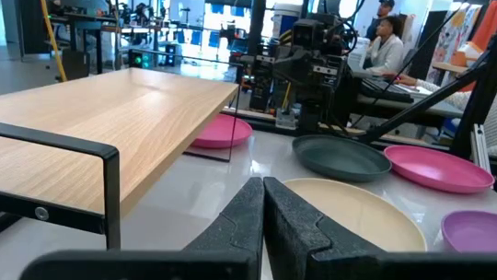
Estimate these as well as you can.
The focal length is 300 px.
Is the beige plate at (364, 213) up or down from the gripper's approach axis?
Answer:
down
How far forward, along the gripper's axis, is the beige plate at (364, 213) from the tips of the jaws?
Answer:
approximately 27 centimetres
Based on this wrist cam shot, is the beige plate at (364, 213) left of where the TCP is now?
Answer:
no
